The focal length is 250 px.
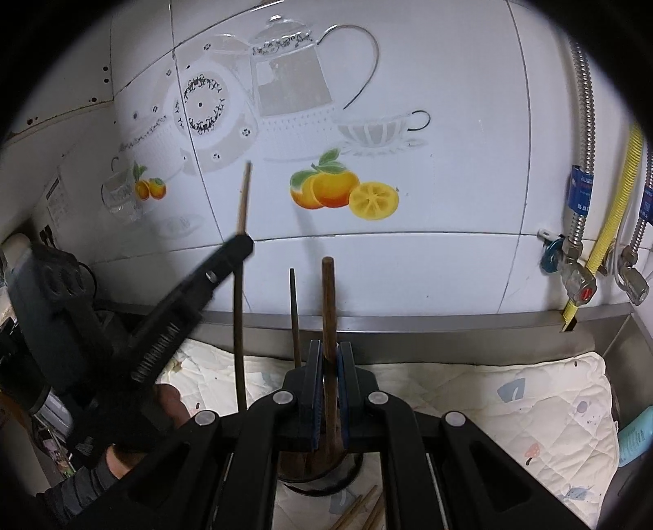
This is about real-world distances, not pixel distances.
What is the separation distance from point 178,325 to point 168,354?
1.5 cm

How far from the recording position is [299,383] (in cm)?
8.8

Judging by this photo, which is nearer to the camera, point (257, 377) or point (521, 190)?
point (521, 190)

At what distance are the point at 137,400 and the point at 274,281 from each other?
229 millimetres

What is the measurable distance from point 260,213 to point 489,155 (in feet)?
0.75

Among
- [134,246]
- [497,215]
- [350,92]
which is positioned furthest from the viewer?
[134,246]

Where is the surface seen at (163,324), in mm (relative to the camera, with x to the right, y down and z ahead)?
(-69, 18, 87)

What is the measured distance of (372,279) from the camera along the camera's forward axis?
26.9 centimetres

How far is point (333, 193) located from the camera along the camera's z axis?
0.22 metres

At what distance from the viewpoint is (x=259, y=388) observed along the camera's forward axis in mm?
355

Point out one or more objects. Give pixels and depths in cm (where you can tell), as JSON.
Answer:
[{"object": "tiled wall", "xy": [408, 265], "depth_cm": 25.0}, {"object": "quilted mat", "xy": [509, 400], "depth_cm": 24.6}, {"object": "utensil holder", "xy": [347, 468]}]

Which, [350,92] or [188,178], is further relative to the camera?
[188,178]

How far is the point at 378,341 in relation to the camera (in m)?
0.29

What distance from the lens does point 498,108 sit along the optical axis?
136mm

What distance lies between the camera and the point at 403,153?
18.4cm

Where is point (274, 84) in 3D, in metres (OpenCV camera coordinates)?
(-0.046, -0.170, 0.163)

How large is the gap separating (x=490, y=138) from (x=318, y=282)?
234 mm

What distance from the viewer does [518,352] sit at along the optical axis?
26.0 cm
